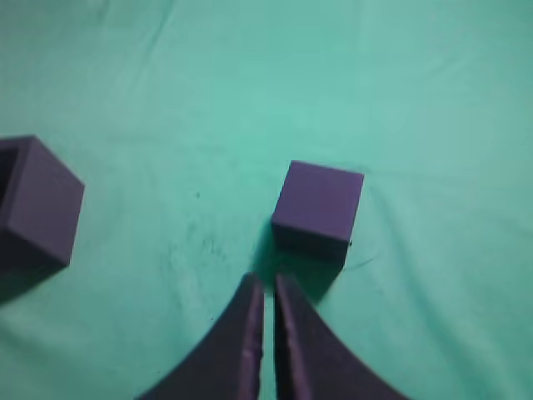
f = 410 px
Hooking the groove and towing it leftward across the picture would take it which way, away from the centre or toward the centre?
away from the centre
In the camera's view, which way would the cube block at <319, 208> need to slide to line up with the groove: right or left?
left
